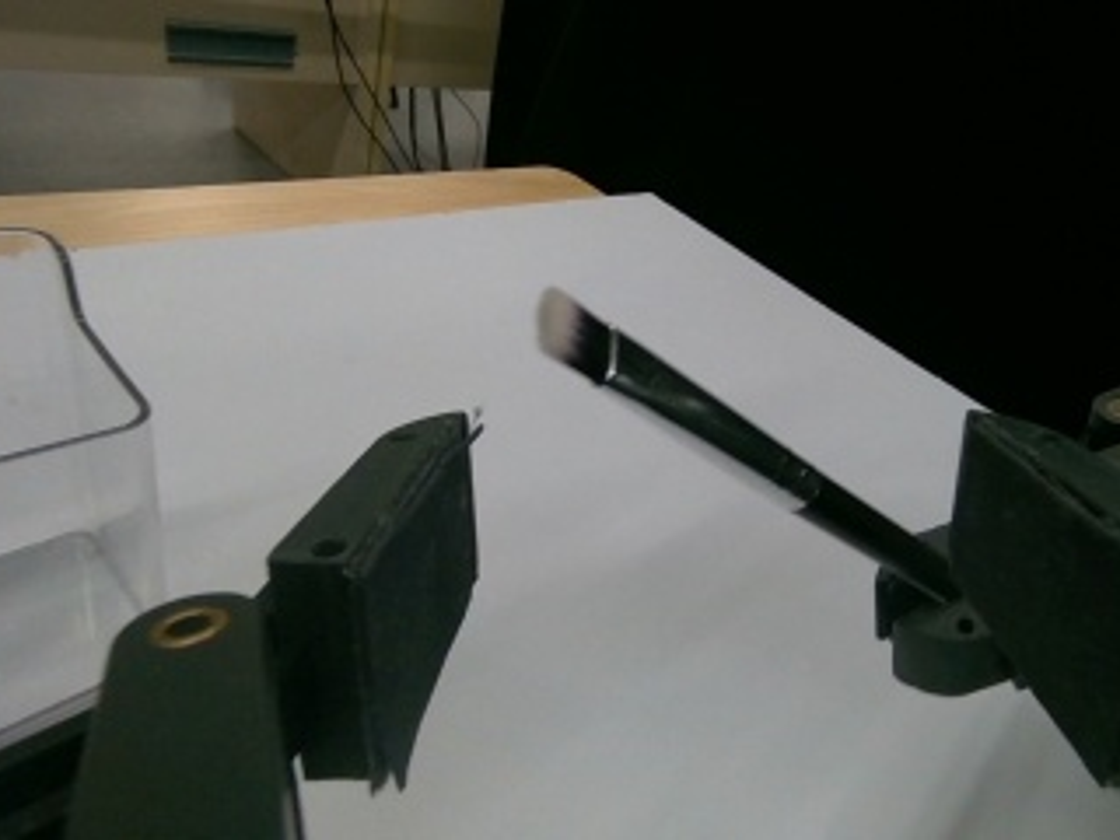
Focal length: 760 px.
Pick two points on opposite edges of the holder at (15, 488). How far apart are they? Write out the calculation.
Actual span ≈ 11.6 cm
Edge pixels: (29, 229), (29, 715)
Span in pixels = 715 - 229 = 486 px
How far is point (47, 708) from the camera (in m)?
0.187
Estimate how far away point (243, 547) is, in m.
0.243
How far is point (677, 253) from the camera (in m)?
0.541
